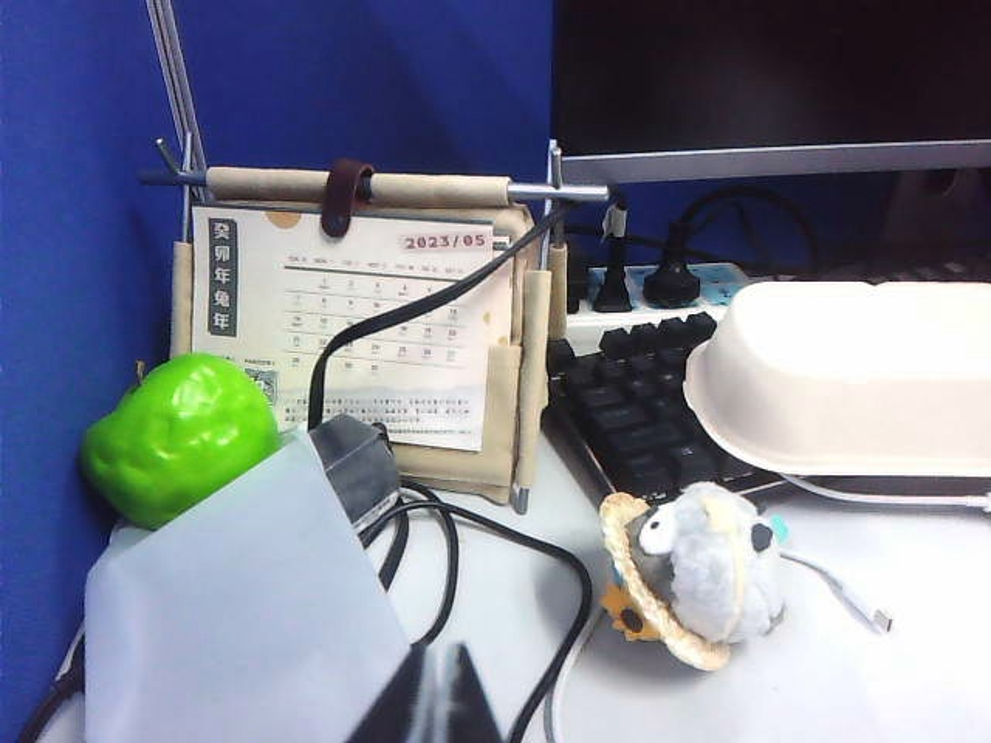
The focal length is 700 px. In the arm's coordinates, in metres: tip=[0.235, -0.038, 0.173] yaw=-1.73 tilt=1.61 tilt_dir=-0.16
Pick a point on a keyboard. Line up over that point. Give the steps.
Keyboard: at (621, 424)
Going straight down, the gripper lands: below the picture
Gap right in the picture ≈ 0.059 m
Gap up in the picture ≈ 0.240 m
Picture right, in the arm's axes = (cos(yaw), sin(yaw)) = (cos(-1.73), sin(-1.73)) = (-0.159, -0.987)
Picture up, in the arm's axes = (-sin(yaw), cos(yaw)) = (0.987, -0.159)
Move = gap right · picture right + gap up · picture up = 0.059 · (-0.159, -0.987) + 0.240 · (0.987, -0.159) = (0.227, -0.096) m
Target = tip + move = (0.235, -0.038) + (0.227, -0.096) = (0.462, -0.134) m
Distance to move = √(0.227² + (-0.096)²) = 0.246 m
Lined up before the move (within 0.02 m)? 0.246 ≥ 0.02, so no
